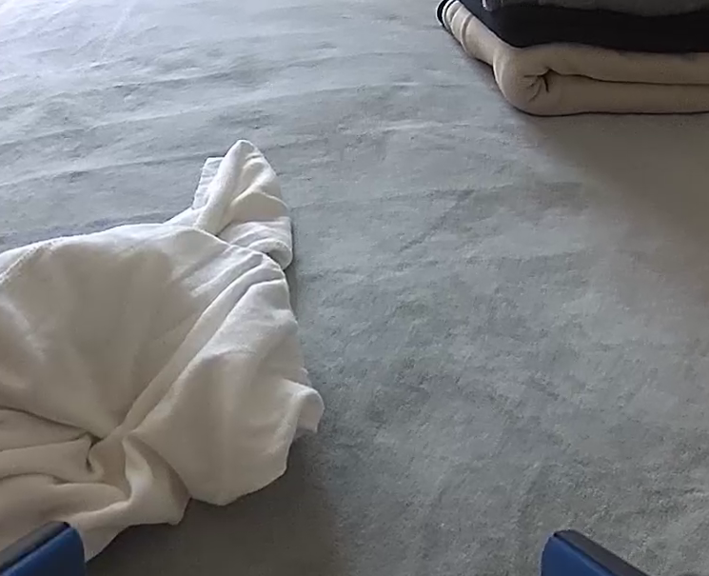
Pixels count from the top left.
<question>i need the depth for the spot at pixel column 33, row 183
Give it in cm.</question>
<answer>approximately 39.9 cm</answer>
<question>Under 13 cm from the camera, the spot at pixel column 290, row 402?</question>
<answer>no</answer>
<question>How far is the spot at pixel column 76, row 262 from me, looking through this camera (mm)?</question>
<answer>approximately 225 mm</answer>
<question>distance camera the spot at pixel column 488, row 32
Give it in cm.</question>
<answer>approximately 45.0 cm</answer>
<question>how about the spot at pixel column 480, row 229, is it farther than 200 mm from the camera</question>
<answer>yes</answer>
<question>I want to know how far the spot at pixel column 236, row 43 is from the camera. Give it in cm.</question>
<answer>approximately 54.1 cm</answer>
